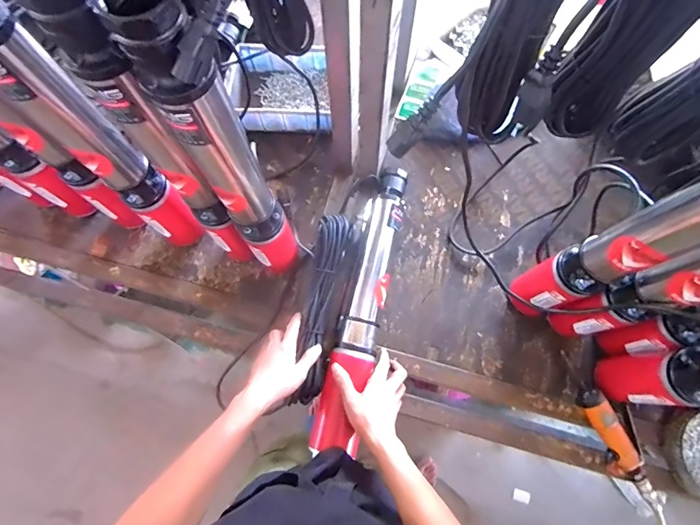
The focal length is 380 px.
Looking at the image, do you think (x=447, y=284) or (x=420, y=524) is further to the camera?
(x=447, y=284)

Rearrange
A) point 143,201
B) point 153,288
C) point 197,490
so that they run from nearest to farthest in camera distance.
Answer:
point 197,490 → point 143,201 → point 153,288

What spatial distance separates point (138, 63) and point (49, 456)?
194.6 centimetres

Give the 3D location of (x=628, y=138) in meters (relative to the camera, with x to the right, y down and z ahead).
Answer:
(0.312, -0.139, 0.430)

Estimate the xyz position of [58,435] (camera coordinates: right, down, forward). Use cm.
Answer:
(-121.7, 72.2, 160.3)

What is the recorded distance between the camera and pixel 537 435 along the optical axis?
26.07 inches

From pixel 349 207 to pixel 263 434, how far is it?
854mm

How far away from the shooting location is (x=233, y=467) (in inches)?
46.62

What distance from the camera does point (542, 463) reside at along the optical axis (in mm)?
1368

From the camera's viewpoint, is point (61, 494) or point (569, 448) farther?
point (61, 494)

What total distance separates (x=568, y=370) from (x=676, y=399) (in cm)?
15.0

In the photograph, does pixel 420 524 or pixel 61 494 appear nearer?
pixel 420 524

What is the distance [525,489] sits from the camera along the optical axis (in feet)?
4.516

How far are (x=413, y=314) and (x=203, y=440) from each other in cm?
41.0

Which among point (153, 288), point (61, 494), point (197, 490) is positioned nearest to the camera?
point (197, 490)

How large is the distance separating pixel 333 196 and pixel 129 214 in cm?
41.5

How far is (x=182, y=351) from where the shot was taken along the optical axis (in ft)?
5.042

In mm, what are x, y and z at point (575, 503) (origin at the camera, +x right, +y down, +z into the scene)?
(774, 829, 1322)

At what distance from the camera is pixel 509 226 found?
0.785 metres

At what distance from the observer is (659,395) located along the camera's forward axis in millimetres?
581

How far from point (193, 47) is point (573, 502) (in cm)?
168.9

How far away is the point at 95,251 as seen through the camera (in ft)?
2.555

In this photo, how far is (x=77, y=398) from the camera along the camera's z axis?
161.8 centimetres
